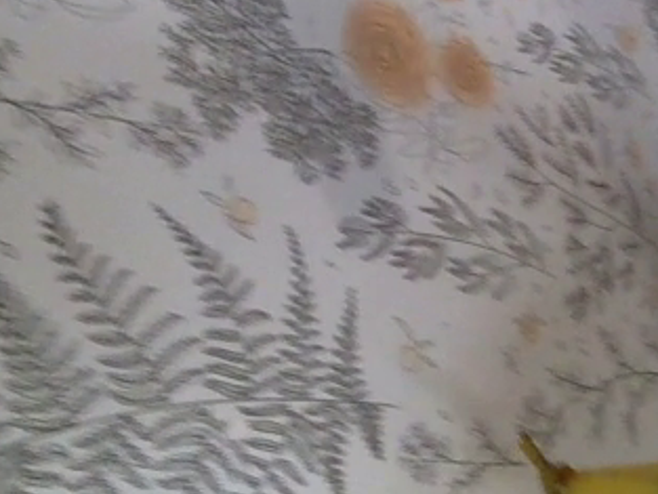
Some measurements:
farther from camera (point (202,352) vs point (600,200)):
point (600,200)
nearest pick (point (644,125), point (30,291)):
point (30,291)
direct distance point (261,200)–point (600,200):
18.3 cm
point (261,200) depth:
23.3 cm
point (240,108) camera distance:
23.4 cm
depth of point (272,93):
24.3 cm
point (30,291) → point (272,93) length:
9.6 cm
